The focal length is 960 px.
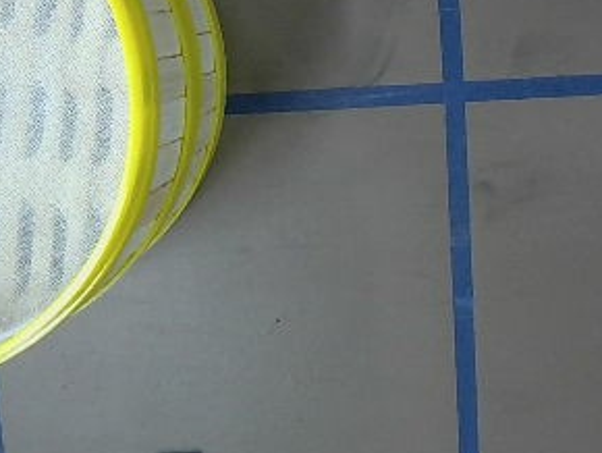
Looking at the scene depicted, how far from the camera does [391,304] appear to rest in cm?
47.8

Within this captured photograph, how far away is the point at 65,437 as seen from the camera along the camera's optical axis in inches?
20.53

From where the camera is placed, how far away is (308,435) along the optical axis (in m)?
0.50

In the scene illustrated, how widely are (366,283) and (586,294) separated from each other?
0.11m

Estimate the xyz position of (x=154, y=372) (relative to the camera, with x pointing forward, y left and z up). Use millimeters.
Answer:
(505, 73, -72)

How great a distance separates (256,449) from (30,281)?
0.16m

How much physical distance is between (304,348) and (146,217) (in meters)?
0.14

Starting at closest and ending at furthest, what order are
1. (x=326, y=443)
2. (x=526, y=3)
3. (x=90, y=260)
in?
1. (x=90, y=260)
2. (x=526, y=3)
3. (x=326, y=443)

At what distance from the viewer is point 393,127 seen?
1.496 ft

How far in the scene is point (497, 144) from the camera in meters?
0.45

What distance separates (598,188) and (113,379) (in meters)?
0.26

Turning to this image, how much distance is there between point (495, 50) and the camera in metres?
0.44

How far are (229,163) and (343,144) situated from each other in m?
0.06

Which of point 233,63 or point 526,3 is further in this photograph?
point 233,63

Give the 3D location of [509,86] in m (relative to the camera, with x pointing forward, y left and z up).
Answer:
(0.443, -0.098, 0.066)

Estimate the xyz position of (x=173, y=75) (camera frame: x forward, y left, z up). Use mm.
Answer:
(371, 49, 58)

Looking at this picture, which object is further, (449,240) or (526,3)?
(449,240)

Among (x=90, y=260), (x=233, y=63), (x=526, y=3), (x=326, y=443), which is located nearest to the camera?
(x=90, y=260)

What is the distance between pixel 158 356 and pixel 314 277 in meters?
0.09

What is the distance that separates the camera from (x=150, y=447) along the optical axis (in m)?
0.52

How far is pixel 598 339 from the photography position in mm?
467

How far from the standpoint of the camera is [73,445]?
52.2 centimetres

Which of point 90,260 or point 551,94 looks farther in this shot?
point 551,94
